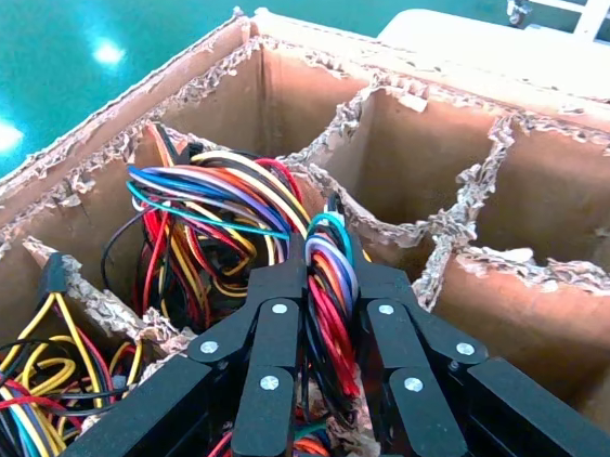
Which of the point at (46, 358) and the point at (213, 131) is at the front, depth-wise? the point at (46, 358)
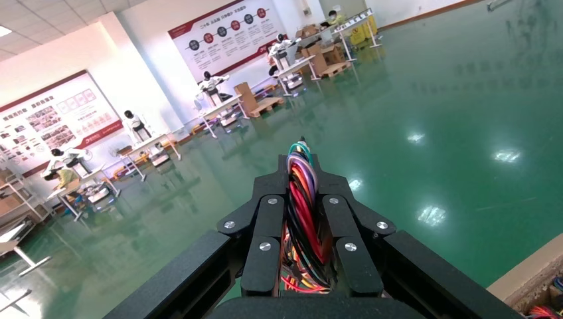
Which of the point at (278, 191) and the point at (253, 273) is at the front, depth-wise? the point at (253, 273)
